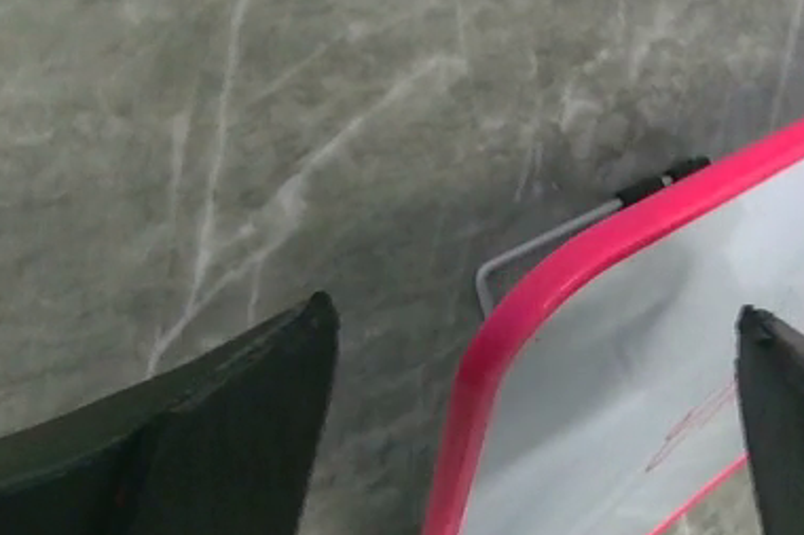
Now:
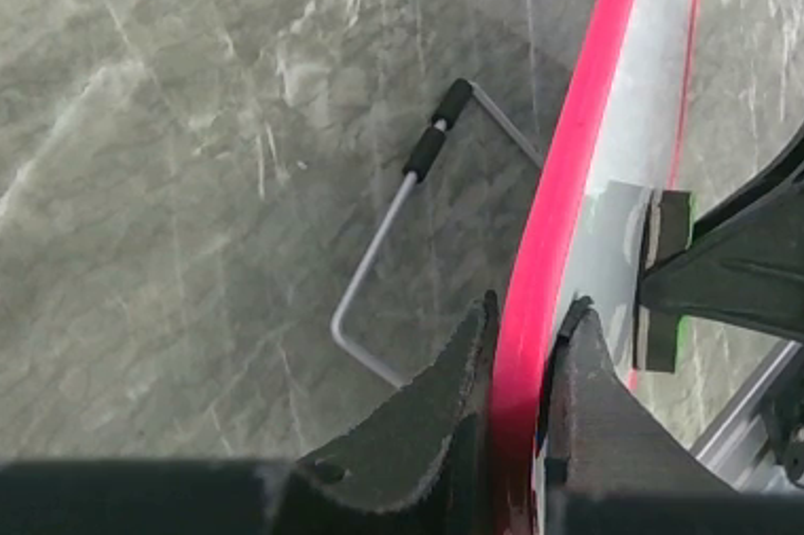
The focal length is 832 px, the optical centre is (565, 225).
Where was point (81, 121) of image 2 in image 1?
[407, 95]
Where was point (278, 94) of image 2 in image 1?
[556, 119]
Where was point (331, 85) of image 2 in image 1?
[598, 125]
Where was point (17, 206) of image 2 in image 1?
[342, 149]
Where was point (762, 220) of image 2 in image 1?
moved
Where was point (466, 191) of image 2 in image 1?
hidden
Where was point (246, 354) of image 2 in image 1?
[460, 332]
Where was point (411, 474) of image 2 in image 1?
on the gripper
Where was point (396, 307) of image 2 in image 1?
hidden
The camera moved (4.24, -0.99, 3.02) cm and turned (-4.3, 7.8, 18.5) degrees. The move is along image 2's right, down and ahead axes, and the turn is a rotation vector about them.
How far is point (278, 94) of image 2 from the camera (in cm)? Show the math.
In image 1: (556, 119)
Lens distortion: small
Corrected for the turn = (556, 119) rotated by (4.3, -7.8, -18.5) degrees = (399, 81)
Disparity in x = 399 - 278 = 121 px
Pixels from centre = 399 - 565 = -166 px
Depth = (focal length · move right - pixels from centre · move ahead) / disparity = (832 · 4.24 - (-166) · 3.02) / 121 = (3527.68 - (-501.32)) / 121 = 4029 / 121 = 33.3 cm
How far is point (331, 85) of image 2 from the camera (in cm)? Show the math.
In image 1: (598, 125)
Lens distortion: small
Corrected for the turn = (598, 125) rotated by (4.3, -7.8, -18.5) degrees = (442, 74)
Disparity in x = 442 - 331 = 111 px
Pixels from centre = 442 - 565 = -123 px
Depth = (focal length · move right - pixels from centre · move ahead) / disparity = (832 · 4.24 - (-123) · 3.02) / 111 = (3527.68 - (-371.46)) / 111 = 3899.14 / 111 = 35.1 cm
